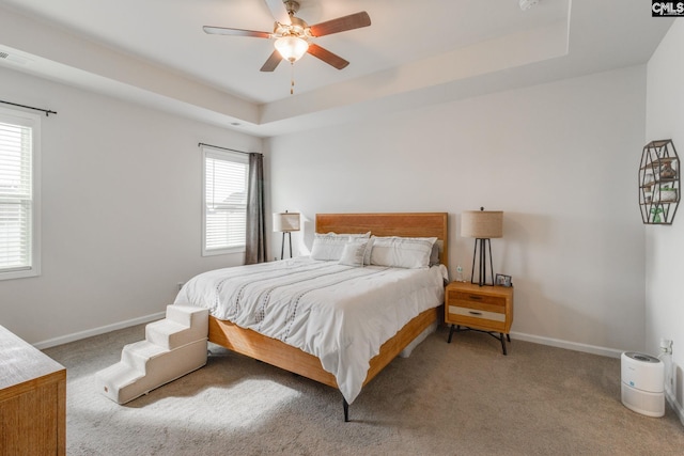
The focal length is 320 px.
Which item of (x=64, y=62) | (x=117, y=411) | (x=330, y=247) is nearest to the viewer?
(x=117, y=411)

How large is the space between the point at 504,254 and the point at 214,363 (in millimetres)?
3137

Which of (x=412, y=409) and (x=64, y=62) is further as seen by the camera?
(x=64, y=62)

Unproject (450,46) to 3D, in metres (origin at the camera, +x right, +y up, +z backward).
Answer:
(1.05, 1.75, -3.09)

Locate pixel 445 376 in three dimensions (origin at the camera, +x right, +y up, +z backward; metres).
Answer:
(0.85, -1.23, -2.64)

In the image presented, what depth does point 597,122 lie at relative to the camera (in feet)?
9.97

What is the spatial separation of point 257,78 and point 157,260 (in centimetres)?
262

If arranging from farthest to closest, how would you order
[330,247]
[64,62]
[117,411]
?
[330,247] → [64,62] → [117,411]

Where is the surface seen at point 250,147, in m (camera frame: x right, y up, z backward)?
(-1.54, 1.35, -5.39)

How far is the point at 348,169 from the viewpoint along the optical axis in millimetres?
4645

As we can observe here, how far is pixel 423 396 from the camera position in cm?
234

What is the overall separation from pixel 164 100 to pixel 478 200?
12.5 feet

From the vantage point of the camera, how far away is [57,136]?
3248mm

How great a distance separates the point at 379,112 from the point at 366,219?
4.67 ft

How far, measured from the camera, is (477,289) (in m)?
3.20

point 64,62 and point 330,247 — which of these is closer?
point 64,62

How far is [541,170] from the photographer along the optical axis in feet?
10.8

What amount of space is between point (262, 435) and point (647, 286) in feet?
11.1

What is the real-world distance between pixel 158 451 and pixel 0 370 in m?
1.16

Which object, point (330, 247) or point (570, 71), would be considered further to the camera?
point (330, 247)

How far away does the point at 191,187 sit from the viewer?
454 cm

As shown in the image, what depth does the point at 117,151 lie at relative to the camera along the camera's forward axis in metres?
3.72

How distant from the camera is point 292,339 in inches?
87.5
